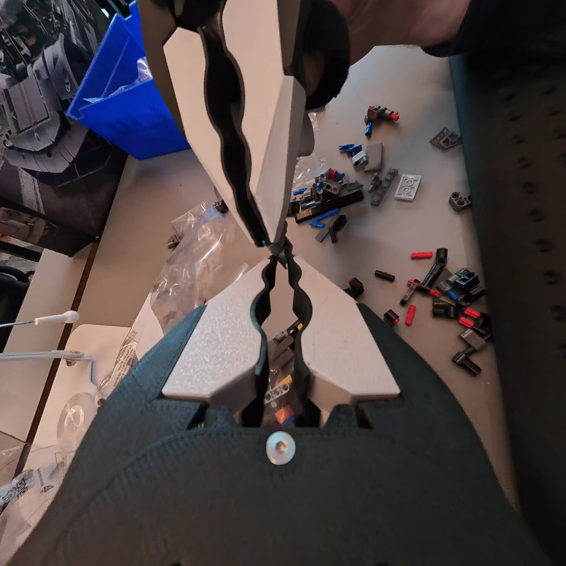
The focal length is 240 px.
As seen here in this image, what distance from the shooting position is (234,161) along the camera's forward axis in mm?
114

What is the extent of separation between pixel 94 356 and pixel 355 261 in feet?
1.15

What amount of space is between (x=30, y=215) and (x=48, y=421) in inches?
10.99

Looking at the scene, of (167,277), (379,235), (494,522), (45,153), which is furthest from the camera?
(45,153)

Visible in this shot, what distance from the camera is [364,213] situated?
0.23 m

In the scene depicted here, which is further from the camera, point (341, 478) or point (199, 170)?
point (199, 170)

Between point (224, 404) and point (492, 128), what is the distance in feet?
0.87

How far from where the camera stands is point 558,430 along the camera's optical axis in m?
0.13

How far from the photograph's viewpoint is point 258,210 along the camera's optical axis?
109 millimetres

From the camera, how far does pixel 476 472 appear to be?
49mm

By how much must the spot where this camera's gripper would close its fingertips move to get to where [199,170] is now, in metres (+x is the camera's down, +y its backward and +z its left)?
(-0.150, -0.198, 0.123)

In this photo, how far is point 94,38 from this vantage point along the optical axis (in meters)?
0.40

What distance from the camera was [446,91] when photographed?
0.771 ft

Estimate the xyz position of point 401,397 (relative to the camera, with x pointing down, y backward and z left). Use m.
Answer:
(0.030, -0.063, -0.031)

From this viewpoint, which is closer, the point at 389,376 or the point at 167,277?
the point at 389,376

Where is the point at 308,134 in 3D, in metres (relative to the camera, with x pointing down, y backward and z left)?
(-0.083, -0.132, -0.014)

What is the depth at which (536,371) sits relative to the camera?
13.8 cm

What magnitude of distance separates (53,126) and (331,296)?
0.49m

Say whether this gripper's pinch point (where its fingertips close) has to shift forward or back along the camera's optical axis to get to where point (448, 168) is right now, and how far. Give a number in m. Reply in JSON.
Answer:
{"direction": "forward", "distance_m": 0.061}

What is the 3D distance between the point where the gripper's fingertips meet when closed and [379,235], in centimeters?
11.5

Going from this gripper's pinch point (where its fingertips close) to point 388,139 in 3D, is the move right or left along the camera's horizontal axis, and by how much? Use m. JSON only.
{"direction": "right", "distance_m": 0.109}

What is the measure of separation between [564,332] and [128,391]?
0.709 ft

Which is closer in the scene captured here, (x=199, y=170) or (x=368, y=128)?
(x=368, y=128)

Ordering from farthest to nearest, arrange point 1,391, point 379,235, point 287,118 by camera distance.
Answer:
point 1,391 → point 379,235 → point 287,118

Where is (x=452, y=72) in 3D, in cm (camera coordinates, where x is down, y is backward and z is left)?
(-20.0, -22.6, -16.1)

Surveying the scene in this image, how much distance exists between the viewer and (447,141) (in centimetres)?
21.7

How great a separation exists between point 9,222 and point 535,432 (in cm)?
57.9
